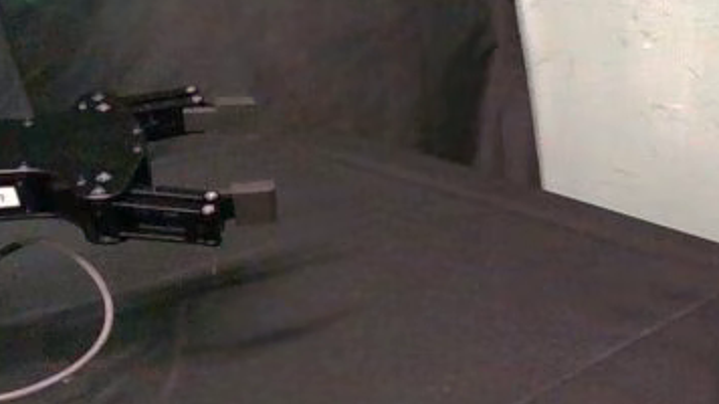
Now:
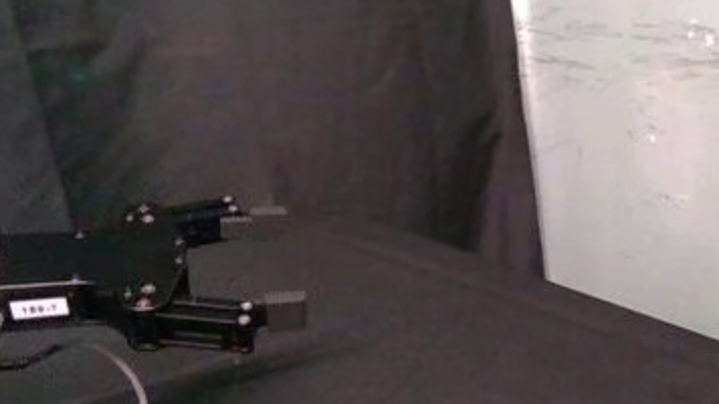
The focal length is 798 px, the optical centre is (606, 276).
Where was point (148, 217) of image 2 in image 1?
[103, 105]
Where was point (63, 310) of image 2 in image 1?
[13, 200]
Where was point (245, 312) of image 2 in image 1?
[209, 201]
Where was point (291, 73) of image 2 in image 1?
out of view
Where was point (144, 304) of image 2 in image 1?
[99, 191]
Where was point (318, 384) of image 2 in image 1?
[299, 290]
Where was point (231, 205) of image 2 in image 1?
[194, 95]
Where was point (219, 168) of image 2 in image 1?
[195, 80]
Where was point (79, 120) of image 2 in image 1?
[42, 27]
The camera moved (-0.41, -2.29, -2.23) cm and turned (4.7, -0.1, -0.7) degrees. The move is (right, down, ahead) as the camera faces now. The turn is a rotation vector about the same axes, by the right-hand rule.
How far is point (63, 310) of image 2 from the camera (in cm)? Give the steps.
Match in image 1: (13, 200)
Lens distortion: too large to triangulate
Depth ≈ 35.9 cm
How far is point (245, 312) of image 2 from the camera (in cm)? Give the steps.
Match in image 1: (209, 201)
Lens distortion: small
Without the rotation = (209, 201) rotated by (-4.7, 0.1, 0.7) degrees = (213, 262)
Disparity in y = 262 - 312 = -50 px
Pixels from centre = 262 - 276 = -14 px
Depth = (focal length * move down - pixels from centre * move ahead) / disparity = (798 * (-2.29) - (-14) * (-2.23)) / (-50) = (-1827.42 - 31.22) / (-50) = -1858.64 / (-50) = 37.2 cm
